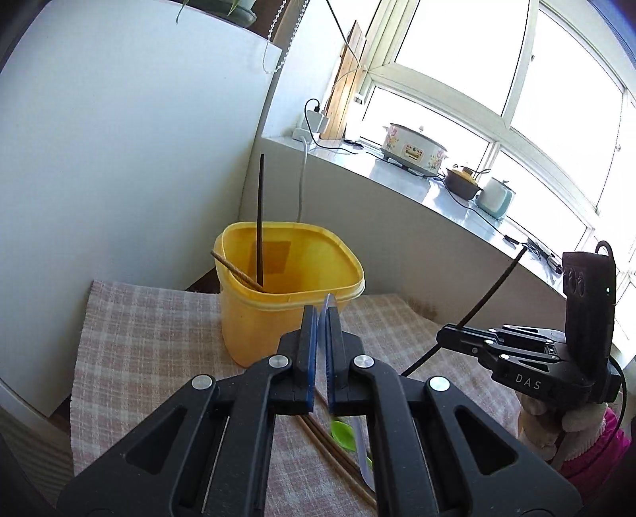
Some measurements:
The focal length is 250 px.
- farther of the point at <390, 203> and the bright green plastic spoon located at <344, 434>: the point at <390, 203>
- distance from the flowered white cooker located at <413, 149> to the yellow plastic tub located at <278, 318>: 81.7 cm
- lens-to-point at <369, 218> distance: 47.2 cm
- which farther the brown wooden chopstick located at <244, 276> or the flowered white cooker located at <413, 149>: the flowered white cooker
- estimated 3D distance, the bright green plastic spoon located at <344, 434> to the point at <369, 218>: 37.8 cm
